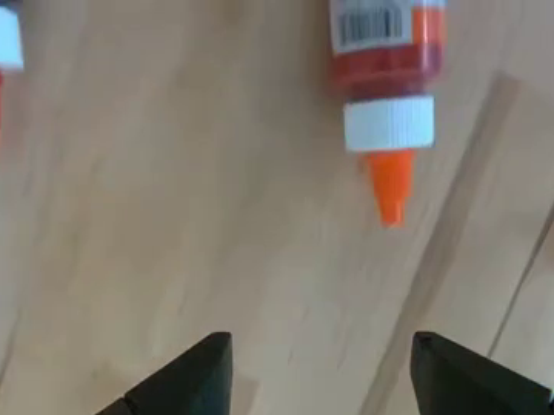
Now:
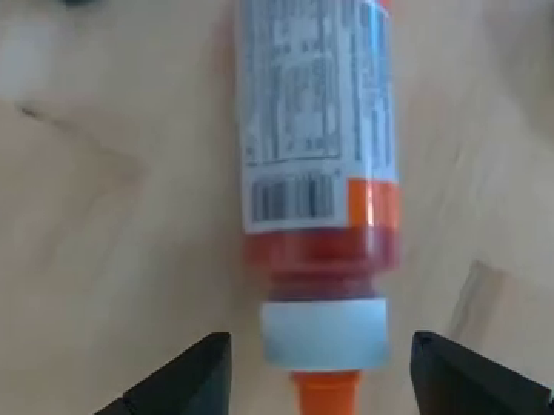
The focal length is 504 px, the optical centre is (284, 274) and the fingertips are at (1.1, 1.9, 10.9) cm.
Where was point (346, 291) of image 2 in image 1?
[405, 92]
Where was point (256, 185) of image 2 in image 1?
[344, 15]
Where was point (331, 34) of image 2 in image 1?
out of view
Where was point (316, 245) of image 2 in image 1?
[386, 58]
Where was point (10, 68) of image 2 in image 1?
out of view
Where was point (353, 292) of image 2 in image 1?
[410, 92]
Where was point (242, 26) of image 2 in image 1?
out of view
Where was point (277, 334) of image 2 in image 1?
[355, 126]
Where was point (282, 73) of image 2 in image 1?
out of view
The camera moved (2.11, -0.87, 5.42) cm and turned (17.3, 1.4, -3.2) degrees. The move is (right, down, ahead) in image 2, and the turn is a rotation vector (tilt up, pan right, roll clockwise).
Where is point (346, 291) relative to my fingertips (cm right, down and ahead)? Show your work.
Match in image 1: (405, 92)
Lens distortion: small
With the camera's turn undone = (405, 92) rotated by (-17.3, -1.4, 3.2) degrees = (391, 258)
Parallax in x = 391 - 346 = 45 px
Pixels from centre = 391 - 284 = 107 px
Depth = (focal length · move right - pixels from centre · move ahead) / parallax = (504 · 2.11 - 107 · 5.42) / 45 = (1063.44 - 579.94) / 45 = 483.5 / 45 = 10.7 cm
Right of the camera = (x - centre x) · depth / focal length = (346 - 284) · 10.7 / 504 = 1.3 cm
Down from the camera = (y - centre y) · depth / focal length = (291 - 274) · 10.7 / 504 = 0.4 cm
From the fingertips = (right, down, depth) - fingertips = (1.3, 0.4, 10.7) - (1.1, 1.9, 10.9) = (0.2, -1.5, -0.2) cm
Between the fingers? maybe
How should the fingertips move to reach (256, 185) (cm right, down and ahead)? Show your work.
Match in image 1: (344, 15)
Lens distortion: small
With the camera's turn undone = (344, 15) rotated by (-17.3, -1.4, 3.2) degrees = (335, 189)
Parallax in x = 335 - 256 = 79 px
Pixels from centre = 335 - 284 = 51 px
Depth = (focal length · move right - pixels from centre · move ahead) / parallax = (504 · 2.11 - 51 · 5.42) / 79 = (1063.44 - 276.42) / 79 = 787.02 / 79 = 10.0 cm
Right of the camera = (x - centre x) · depth / focal length = (256 - 284) · 10.0 / 504 = -0.6 cm
Down from the camera = (y - centre y) · depth / focal length = (185 - 274) · 10.0 / 504 = -1.8 cm
From the fingertips = (right, down, depth) - fingertips = (-0.6, -1.8, 10.0) - (1.1, 1.9, 10.9) = (-1.7, -3.7, -0.9) cm
Between the fingers? no
